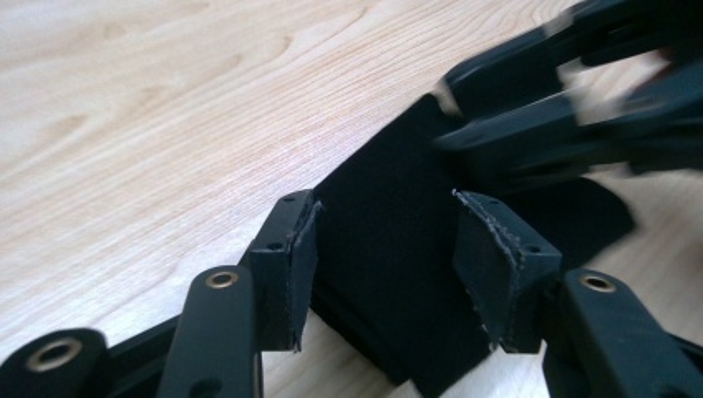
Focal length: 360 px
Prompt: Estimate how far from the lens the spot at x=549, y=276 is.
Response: The depth is 70 millimeters.

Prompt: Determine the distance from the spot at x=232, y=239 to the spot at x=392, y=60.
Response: roughly 142 millimeters

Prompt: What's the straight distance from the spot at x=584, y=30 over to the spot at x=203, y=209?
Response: ~153 millimeters

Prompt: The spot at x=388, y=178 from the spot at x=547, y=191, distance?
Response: 59 millimeters

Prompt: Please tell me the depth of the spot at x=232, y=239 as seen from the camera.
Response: About 140 millimeters from the camera.

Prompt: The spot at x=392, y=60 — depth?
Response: Roughly 215 millimeters from the viewpoint.

